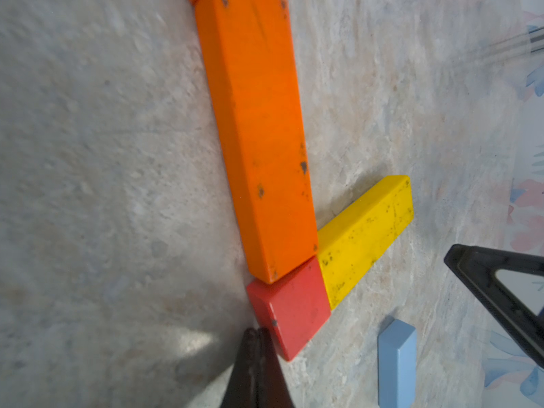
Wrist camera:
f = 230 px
(1) Please verify whether the lens is less than 10 cm from the spot at (150, 167). Return JSON.
Solution: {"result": true}
(2) How far would I have to move to get from the spot at (117, 197) to the spot at (103, 156) in a straight line, in centimeters? Return JSON.
Solution: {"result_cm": 1.1}
(3) Give the range difference of the spot at (371, 141) relative to the spot at (29, 234). I need it in centimeters. Return JSON.
Solution: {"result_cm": 9.3}
(4) Q: distance between the spot at (29, 234) and the spot at (357, 350), in centimeters? Return JSON.
Solution: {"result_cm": 17.8}
